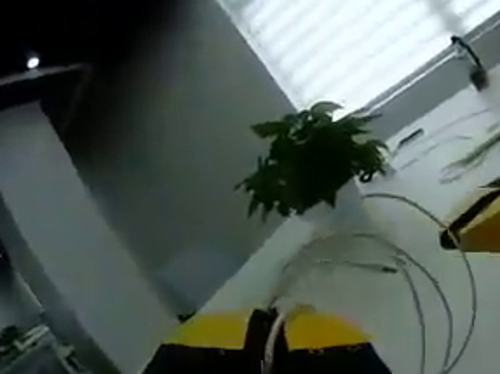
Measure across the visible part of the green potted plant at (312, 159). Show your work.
True size ≈ 26.1 cm
Edges: (308, 211), (317, 105)
Size in the image = √((317 - 308)² + (211 - 105)²) = 106 px
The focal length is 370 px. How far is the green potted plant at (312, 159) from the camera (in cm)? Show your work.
Distance = focal length · true size / size in the image = 370 · 26.1 / 106 = 91.1 cm
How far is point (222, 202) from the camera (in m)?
3.051
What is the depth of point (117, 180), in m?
3.589
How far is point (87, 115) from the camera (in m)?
3.579
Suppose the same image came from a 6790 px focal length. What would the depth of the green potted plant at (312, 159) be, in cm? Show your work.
Distance = focal length · true size / size in the image = 6790 · 26.1 / 106 = 1671.9 cm
